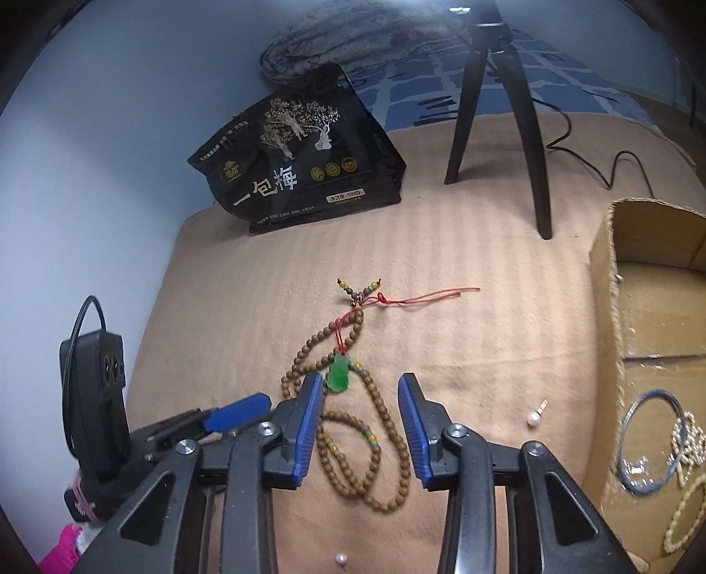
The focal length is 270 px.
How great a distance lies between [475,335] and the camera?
181 millimetres

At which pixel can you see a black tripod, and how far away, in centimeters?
[523, 110], 13.0 centimeters

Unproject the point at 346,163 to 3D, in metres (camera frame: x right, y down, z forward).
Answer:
(-0.009, -0.145, 0.248)

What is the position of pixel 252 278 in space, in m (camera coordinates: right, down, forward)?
(-0.132, -0.036, 0.328)

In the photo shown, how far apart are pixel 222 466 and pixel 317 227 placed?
0.287 metres

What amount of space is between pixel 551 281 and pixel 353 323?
0.168m

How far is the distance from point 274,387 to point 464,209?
247 millimetres

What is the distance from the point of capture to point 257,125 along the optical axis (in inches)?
8.99

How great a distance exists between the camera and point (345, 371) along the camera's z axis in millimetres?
209

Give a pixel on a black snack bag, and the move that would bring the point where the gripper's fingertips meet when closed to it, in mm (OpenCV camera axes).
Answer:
(300, 154), offset (-61, -200, 127)

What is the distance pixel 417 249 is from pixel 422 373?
0.111 meters

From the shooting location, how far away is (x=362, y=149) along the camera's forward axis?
232mm

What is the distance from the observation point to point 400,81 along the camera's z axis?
0.488 meters

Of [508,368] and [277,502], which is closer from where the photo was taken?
[508,368]

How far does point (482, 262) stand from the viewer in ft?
0.661

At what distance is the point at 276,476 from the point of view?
0.064 m

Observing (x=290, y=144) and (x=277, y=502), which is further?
(x=290, y=144)

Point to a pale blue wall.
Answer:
(110, 132)

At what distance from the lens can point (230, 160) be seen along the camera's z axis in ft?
0.904

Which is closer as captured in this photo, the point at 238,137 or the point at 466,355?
the point at 466,355
